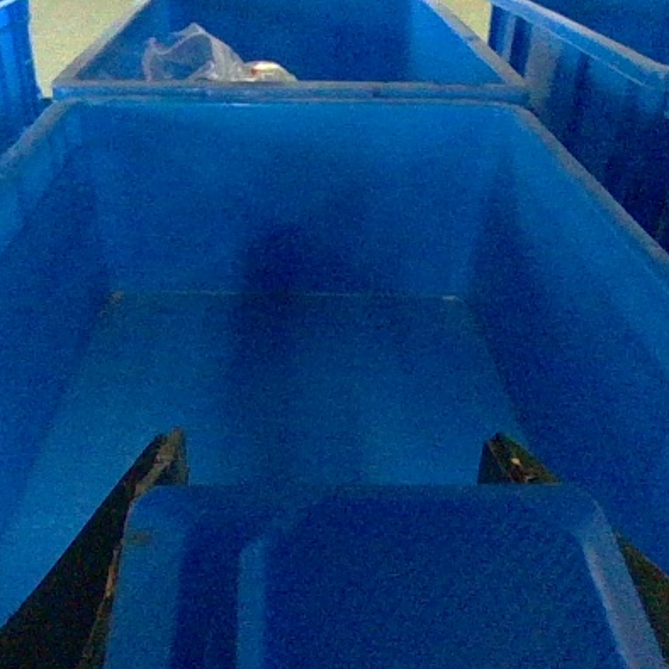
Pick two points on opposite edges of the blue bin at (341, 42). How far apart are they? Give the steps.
Actual size ~ 34.0 cm
Opposite edges: (99, 40), (483, 44)
Apparent size = sqrt((483 - 99)**2 + (44 - 40)**2) = 384 px
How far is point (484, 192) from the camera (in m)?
0.47
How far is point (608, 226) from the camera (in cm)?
31.3
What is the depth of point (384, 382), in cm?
45.5
